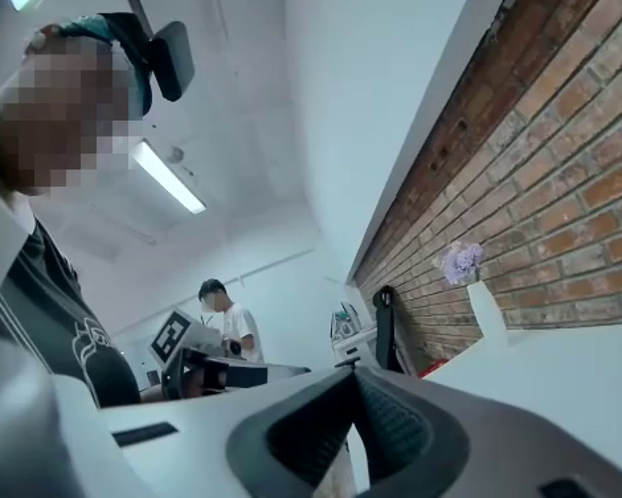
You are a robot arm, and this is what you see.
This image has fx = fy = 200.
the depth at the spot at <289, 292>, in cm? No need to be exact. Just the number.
299

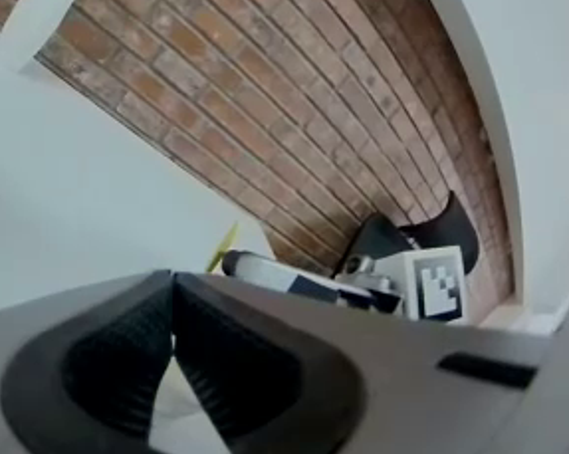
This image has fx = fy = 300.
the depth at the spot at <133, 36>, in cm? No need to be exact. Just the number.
42

